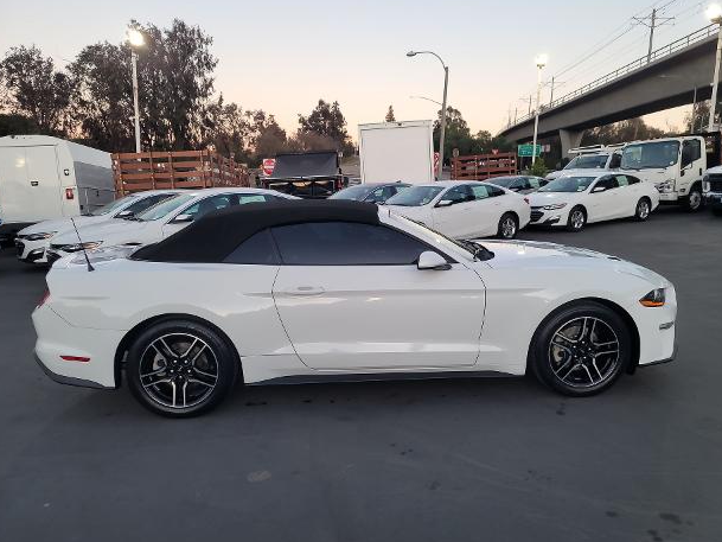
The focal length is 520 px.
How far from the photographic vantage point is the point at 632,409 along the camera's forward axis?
3.55m

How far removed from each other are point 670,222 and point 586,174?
2854 mm

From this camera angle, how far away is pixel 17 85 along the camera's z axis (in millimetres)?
41076

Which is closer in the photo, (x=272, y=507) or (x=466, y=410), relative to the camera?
(x=272, y=507)

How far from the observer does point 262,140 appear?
259 feet

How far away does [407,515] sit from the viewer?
2.53 meters

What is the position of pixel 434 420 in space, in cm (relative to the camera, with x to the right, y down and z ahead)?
(49, 100, 349)

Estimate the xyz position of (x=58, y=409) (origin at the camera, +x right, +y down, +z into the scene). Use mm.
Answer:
(-2228, 1023, 3885)

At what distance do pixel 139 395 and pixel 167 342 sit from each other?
0.42 metres

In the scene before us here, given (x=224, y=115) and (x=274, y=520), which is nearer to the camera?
(x=274, y=520)

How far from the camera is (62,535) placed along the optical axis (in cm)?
247

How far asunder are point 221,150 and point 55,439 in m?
49.4

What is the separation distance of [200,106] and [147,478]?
4788 centimetres

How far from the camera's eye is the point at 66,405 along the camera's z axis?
3963 mm

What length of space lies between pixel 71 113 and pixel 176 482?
48.2 meters

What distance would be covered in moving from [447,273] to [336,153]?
17234 mm

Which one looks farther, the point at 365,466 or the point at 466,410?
the point at 466,410

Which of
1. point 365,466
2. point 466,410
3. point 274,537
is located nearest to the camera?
point 274,537

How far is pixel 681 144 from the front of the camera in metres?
16.4

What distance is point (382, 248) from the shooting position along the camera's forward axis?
3.66 m

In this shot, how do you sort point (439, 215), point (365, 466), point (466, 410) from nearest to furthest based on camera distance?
1. point (365, 466)
2. point (466, 410)
3. point (439, 215)

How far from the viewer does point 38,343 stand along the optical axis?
3.64 meters

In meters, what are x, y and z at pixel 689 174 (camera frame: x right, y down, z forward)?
(10.44, -3.05, 16.55)
